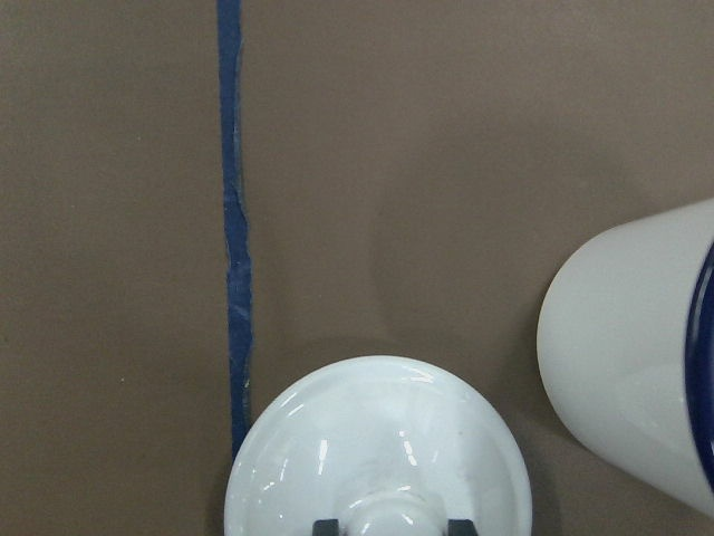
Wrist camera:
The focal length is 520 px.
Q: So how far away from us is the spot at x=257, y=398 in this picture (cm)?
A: About 19.7 cm
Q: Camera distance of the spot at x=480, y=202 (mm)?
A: About 207 mm
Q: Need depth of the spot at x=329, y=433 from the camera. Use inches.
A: About 7.0 in
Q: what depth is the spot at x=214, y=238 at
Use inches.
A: About 7.9 in
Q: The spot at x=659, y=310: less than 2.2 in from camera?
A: No
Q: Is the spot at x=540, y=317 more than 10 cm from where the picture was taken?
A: Yes
